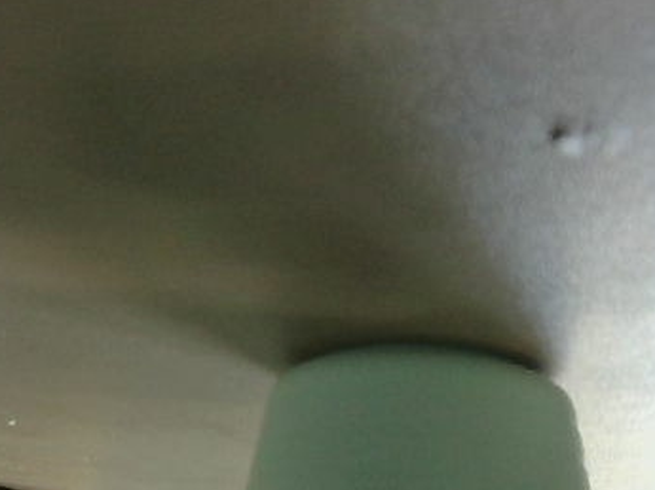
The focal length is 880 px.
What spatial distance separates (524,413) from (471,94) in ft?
0.26

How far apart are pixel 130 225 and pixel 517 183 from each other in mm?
50

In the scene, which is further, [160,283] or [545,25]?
[160,283]

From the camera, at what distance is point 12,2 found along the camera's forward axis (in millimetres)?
72

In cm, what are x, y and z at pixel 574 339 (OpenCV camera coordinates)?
(3.9, 1.5, 14.0)

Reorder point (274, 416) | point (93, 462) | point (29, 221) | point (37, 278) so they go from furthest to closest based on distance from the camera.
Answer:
point (93, 462) > point (274, 416) > point (37, 278) > point (29, 221)

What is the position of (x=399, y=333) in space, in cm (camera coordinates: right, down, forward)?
(1.2, 1.5, 14.6)

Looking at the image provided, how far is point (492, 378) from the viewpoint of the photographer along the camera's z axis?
14.4cm

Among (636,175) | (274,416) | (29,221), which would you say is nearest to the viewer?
(636,175)

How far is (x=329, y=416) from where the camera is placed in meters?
0.14

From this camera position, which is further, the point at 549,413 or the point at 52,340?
the point at 52,340

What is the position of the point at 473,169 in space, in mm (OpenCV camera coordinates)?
(15, -8, 91)

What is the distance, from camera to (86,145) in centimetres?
9.4

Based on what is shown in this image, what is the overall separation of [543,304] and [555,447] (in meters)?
0.03

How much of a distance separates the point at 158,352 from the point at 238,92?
98 mm

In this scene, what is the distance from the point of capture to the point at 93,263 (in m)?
0.13

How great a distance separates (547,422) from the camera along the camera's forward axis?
146 mm

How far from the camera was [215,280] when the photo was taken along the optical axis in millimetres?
130

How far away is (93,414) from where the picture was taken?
23.7 cm

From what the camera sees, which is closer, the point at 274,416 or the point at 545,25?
the point at 545,25

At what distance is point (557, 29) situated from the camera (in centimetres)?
6.9

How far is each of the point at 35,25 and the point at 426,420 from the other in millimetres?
88

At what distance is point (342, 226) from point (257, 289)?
0.03 meters
